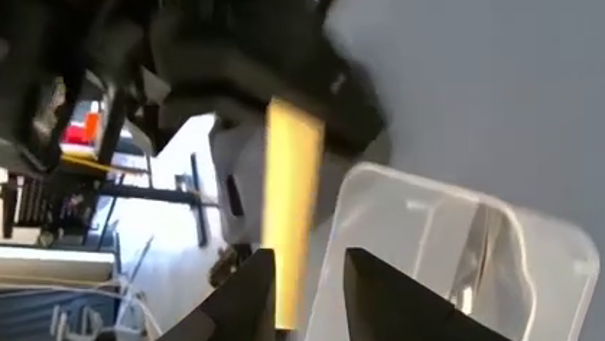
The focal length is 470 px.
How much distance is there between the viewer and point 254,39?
153 mm

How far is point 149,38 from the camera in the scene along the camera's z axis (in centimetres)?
16.9

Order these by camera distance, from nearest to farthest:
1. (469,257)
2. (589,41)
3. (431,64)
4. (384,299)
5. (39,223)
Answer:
(384,299)
(589,41)
(469,257)
(431,64)
(39,223)

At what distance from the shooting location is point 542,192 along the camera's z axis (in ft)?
0.95

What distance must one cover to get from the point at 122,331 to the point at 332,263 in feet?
13.86

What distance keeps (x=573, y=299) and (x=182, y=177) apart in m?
3.46

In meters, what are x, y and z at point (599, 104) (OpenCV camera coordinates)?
(0.162, -0.036, 0.271)

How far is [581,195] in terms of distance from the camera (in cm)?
27.2

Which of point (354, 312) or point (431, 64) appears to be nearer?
point (354, 312)

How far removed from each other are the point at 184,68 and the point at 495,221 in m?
0.23

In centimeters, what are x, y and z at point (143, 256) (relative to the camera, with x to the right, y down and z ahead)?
(-146.9, 79.2, 417.6)

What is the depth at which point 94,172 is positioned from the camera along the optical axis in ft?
7.19

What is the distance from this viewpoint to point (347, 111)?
162mm

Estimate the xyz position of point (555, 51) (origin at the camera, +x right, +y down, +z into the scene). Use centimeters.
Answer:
(15.1, -7.2, 29.6)

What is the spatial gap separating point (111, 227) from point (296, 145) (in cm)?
480.3

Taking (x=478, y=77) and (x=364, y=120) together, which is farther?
(x=478, y=77)

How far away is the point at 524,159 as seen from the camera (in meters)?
0.30

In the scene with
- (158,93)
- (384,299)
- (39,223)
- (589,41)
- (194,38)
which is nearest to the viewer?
(384,299)

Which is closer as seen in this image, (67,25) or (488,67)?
(67,25)

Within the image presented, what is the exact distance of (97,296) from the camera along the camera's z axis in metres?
4.11

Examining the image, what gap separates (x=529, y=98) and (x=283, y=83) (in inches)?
8.37

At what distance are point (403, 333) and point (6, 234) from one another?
2.70 m

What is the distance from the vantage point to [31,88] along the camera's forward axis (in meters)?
0.15
